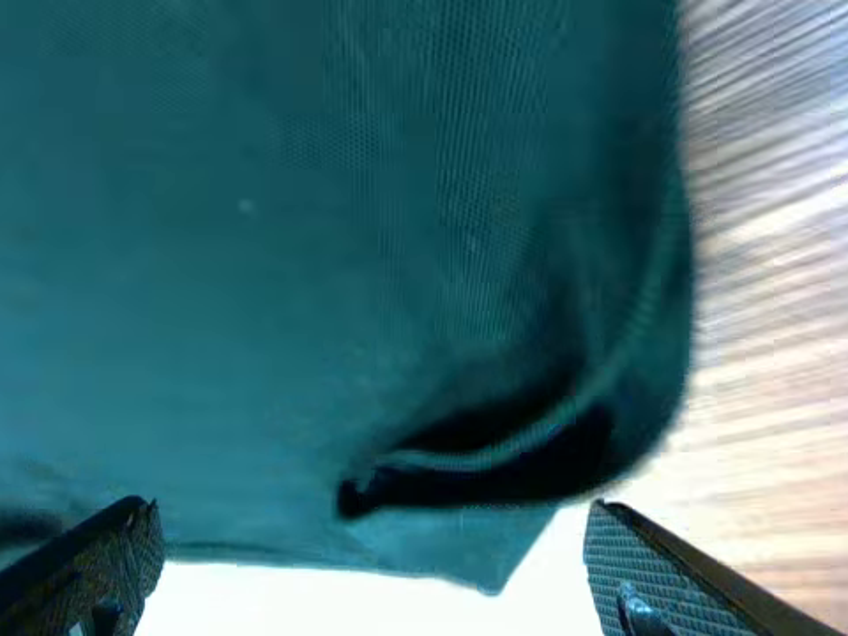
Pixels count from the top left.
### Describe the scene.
A large piece of teal fabric fills most of the view, with a dark fold near its lower right corner. A bright, streaky surface shows on the right, and the area below the cloth is washed-out white. Two dark, textured gripper fingers reach in from the bottom corners.

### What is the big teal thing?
It is a piece of teal fabric, possibly a garment, with a fold near its lower right corner.

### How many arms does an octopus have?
Eight arms

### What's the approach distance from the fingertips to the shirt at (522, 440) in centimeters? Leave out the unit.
4.9

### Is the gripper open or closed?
The gripper is open, with its two fingers wide apart.

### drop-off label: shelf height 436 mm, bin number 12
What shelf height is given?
The shelf height given is 436 mm.

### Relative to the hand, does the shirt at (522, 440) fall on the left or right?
right

